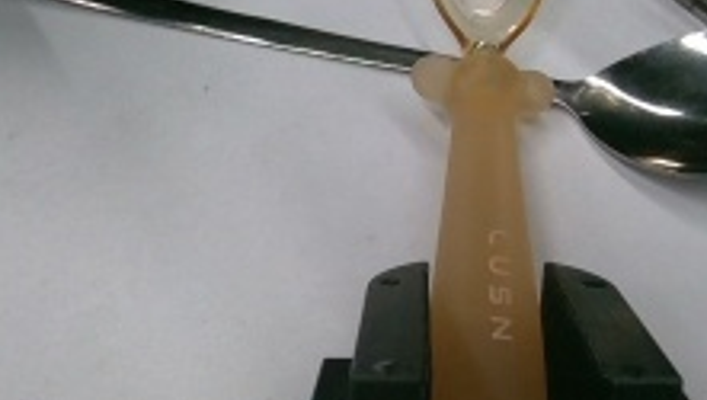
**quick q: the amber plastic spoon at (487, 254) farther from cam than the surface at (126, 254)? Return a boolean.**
False

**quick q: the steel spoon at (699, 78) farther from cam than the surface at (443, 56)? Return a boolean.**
False

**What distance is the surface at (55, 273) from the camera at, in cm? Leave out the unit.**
13

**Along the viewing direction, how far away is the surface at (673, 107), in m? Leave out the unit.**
0.12

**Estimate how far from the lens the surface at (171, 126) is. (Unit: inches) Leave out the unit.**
6

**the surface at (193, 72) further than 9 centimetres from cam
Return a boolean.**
True

